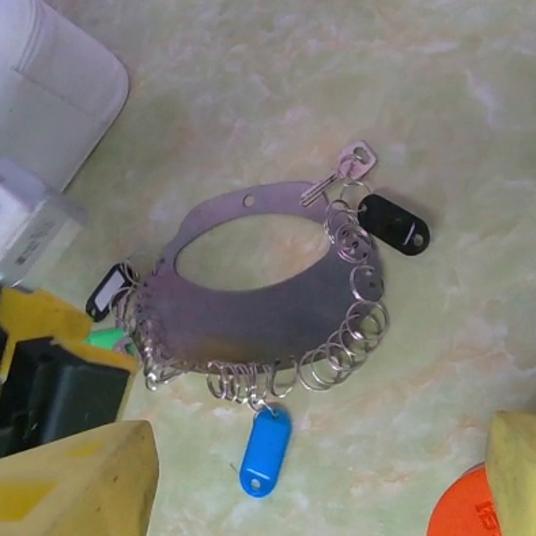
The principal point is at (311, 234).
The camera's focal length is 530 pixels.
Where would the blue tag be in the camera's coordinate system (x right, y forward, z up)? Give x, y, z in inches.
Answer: (-0.8, 11.6, -4.2)
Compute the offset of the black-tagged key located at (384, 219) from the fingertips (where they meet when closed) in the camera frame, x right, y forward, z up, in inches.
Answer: (1.6, 8.2, 1.8)
